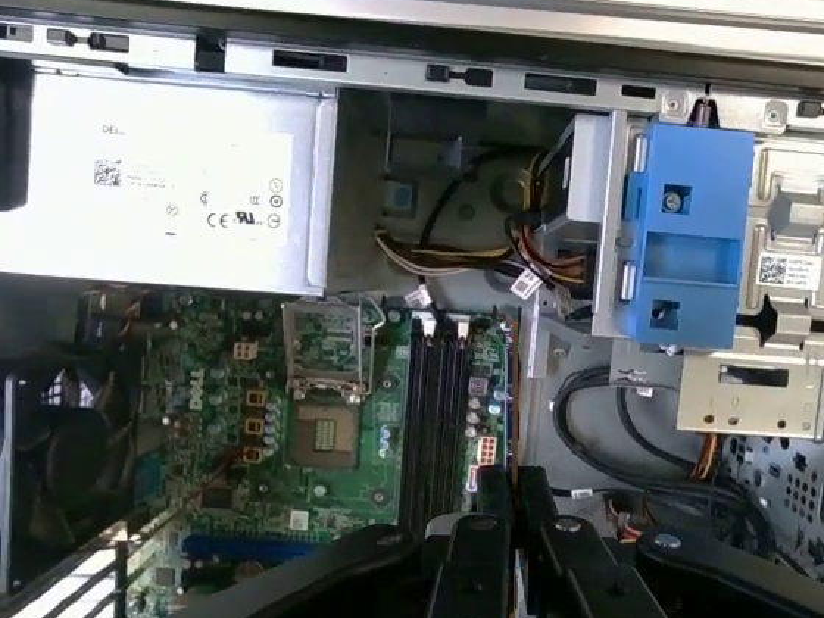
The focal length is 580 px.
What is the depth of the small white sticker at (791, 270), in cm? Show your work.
True size ≈ 2.4 cm
Edges: (760, 267), (820, 274)
Size in the image = √((820 − 760)² + (274 − 267)²) = 60 px
Depth = focal length × true size / size in the image = 580 × 2.4 / 60 = 23.2 cm
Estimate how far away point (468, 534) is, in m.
0.115
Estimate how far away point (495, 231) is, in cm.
37.7
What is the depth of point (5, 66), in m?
0.213
